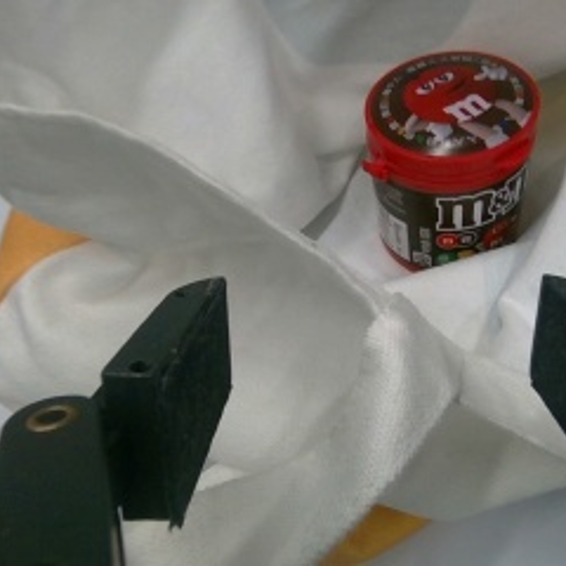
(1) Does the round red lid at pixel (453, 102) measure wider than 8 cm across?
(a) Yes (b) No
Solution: (b) No
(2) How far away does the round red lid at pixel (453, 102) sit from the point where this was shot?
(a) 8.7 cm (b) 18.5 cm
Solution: (b) 18.5 cm
